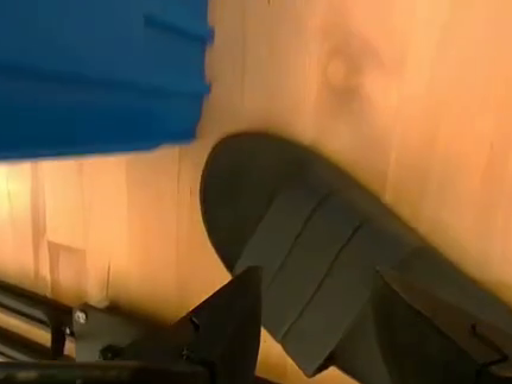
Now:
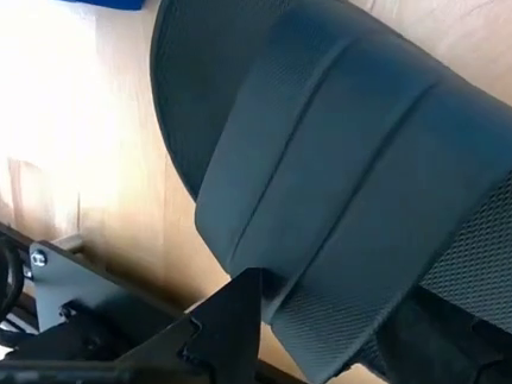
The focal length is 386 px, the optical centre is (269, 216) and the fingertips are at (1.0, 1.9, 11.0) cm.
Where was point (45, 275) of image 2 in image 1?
[85, 330]
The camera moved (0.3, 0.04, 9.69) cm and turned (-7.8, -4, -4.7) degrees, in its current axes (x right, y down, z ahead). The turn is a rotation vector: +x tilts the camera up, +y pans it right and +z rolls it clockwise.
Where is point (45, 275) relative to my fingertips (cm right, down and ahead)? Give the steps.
Match in image 1: (85, 330)
Lens distortion: small
Without the rotation = (85, 330) rotated by (7.8, 4, 4.7) degrees = (115, 259)
Disparity in x = 115 − 45 = 70 px
Pixels from centre = 115 − 269 = -154 px
Depth = (focal length × move right − pixels from centre × move ahead) ÷ disparity = (386 × 0.3 − (-154) × 9.69) ÷ 70 = (115.8 − (-1492.26)) ÷ 70 = 1608.06 ÷ 70 = 23.0 cm
Right of the camera ≈ -13.5 cm
Down from the camera ≈ 3.5 cm
Offset = (right, down, depth) − fingertips = (-13.5, 3.5, 23.0) − (1.0, 1.9, 11.0) = (-14.5, 1.6, 12.0) cm
Between the fingers? no
